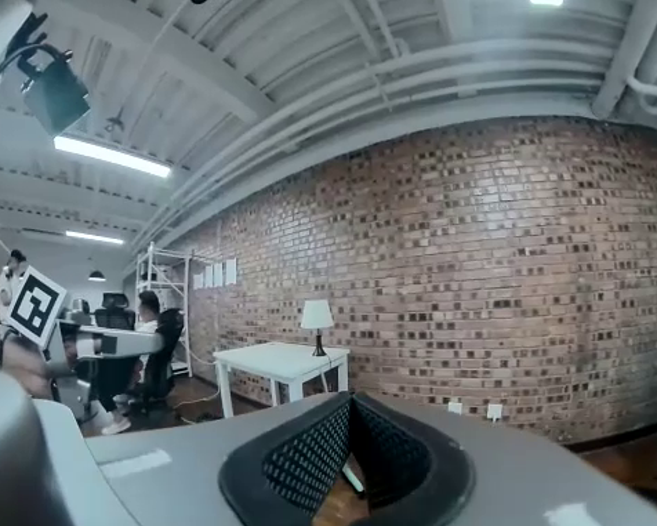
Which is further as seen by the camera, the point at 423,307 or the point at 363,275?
the point at 363,275

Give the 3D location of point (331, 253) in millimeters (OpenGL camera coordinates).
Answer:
(26, 77, -1644)

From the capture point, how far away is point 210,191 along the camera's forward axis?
2.449 metres

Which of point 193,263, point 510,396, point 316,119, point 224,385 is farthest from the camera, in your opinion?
point 193,263

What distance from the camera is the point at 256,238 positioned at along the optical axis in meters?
2.185

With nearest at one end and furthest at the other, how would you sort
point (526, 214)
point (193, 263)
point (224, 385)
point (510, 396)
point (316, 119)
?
1. point (510, 396)
2. point (526, 214)
3. point (224, 385)
4. point (316, 119)
5. point (193, 263)

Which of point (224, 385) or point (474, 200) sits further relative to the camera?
point (224, 385)

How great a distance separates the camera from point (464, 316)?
1.064 m

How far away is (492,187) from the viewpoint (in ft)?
3.565

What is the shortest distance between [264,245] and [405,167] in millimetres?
1469

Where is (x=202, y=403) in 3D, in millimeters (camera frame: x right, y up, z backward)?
(-1449, -1498, -1832)

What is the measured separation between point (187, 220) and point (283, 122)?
2556 mm

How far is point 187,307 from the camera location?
289.3 centimetres

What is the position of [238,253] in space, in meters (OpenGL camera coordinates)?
(-1.034, 0.124, -2.328)

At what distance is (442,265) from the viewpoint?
3.908 feet

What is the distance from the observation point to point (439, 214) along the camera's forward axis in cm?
125.0

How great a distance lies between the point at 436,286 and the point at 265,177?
80.76 inches

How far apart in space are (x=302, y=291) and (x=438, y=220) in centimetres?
117.7

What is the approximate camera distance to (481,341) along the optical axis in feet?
3.217

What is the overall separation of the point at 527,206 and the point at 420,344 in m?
1.127

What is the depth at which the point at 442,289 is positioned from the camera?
1.166 m

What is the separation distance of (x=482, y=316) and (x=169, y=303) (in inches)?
154.63
